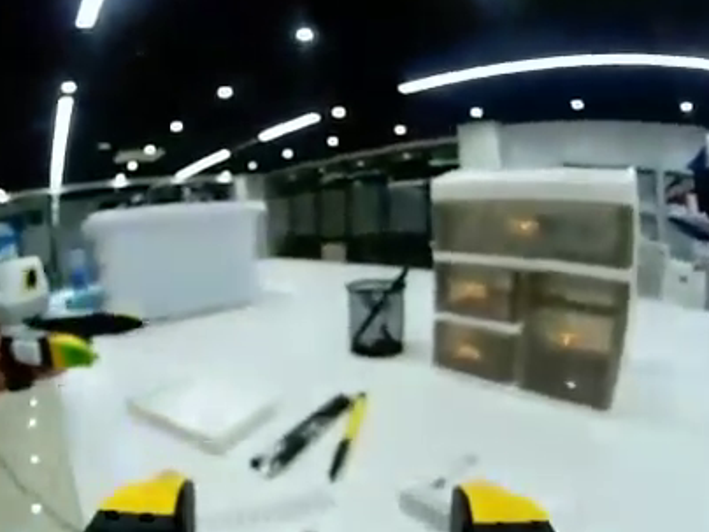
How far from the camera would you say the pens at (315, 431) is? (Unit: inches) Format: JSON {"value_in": 11.7}
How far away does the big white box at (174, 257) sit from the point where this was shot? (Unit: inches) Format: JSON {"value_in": 27.8}
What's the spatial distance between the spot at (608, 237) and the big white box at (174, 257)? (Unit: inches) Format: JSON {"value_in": 29.0}
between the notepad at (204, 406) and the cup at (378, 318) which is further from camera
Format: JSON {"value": "cup"}
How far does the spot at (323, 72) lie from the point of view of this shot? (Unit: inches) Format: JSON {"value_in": 151.6}
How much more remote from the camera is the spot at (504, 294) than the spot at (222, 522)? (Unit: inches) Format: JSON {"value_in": 7.4}
